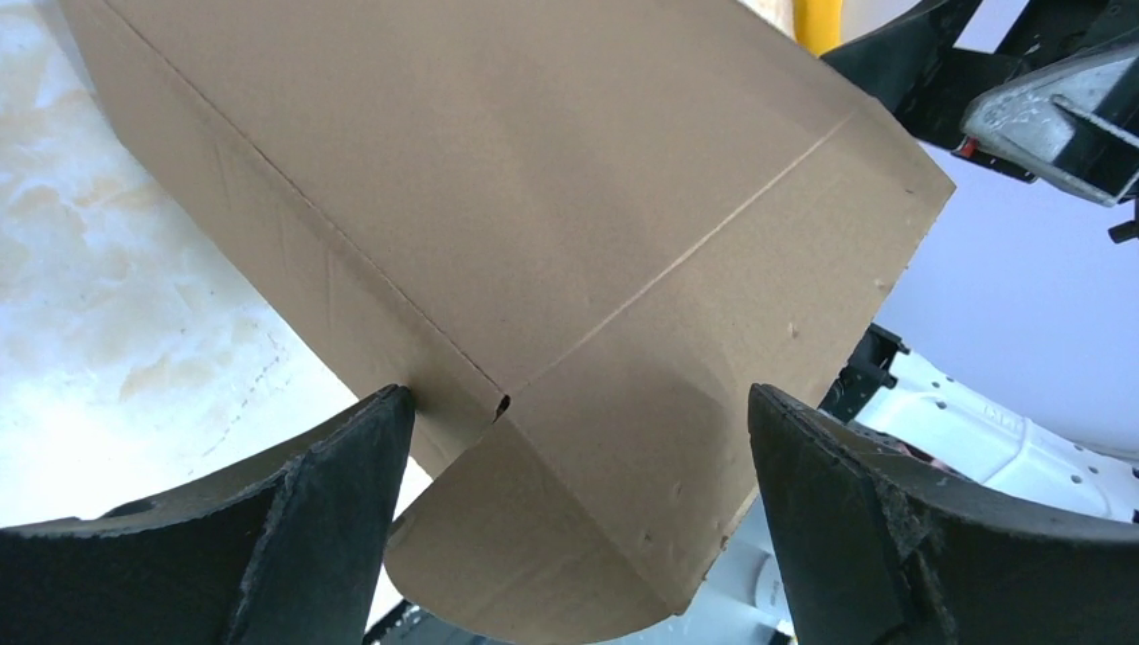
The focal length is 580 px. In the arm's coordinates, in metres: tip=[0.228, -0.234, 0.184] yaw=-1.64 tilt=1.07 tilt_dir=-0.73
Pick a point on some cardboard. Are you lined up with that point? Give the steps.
Cardboard: at (571, 208)
Going straight down, the gripper lands at: (578, 397)
Error right in the picture ~ 0.011 m
Error up in the picture ~ 0.049 m
Picture right, in the arm's axes = (cos(yaw), sin(yaw)) = (cos(-1.64), sin(-1.64)) = (-0.069, -0.998)
Picture up, in the arm's axes = (-sin(yaw), cos(yaw)) = (0.998, -0.069)
Move = error right * picture right + error up * picture up = 0.011 * (-0.069, -0.998) + 0.049 * (0.998, -0.069) = (0.048, -0.014) m
Goal = tip + move = (0.228, -0.234) + (0.048, -0.014) = (0.276, -0.248) m
Distance to move = sqrt(0.048**2 + (-0.014)**2) = 0.050 m
Lined up (within 0.02 m)? 0.050 >= 0.02, so no
